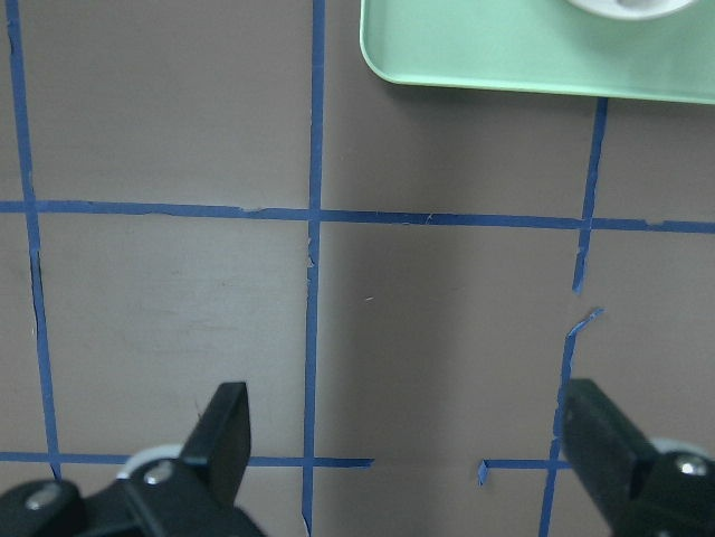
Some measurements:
<question>How long would a straight line from the spot at pixel (146, 96) to the spot at pixel (464, 47) be? (Unit: cm) Round it.</question>
<answer>approx. 26 centimetres</answer>
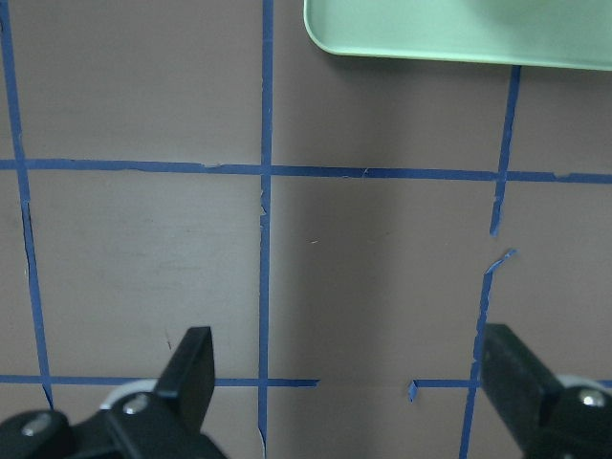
<question>How long would a straight line from the spot at pixel (445, 96) to the spot at pixel (340, 444) be? (Unit: cm) Round it.</question>
<answer>approx. 40 centimetres</answer>
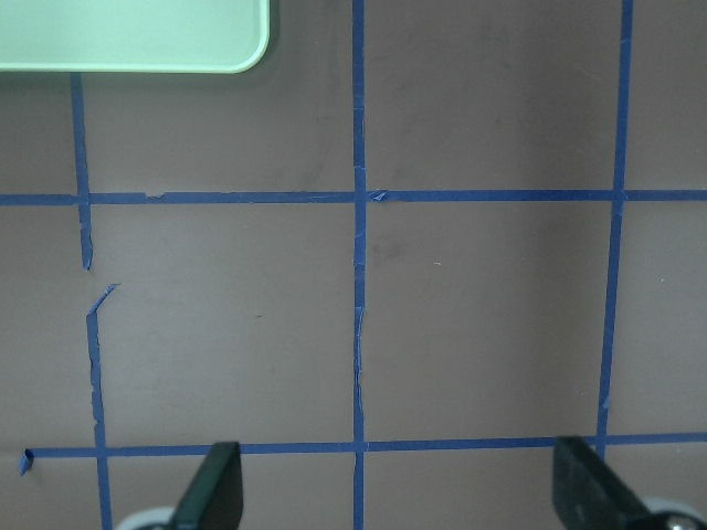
<question>How long would a straight line from the spot at pixel (379, 475) to the spot at pixel (223, 415) be? (Unit: cm) Round it.</question>
<answer>approx. 16 centimetres</answer>
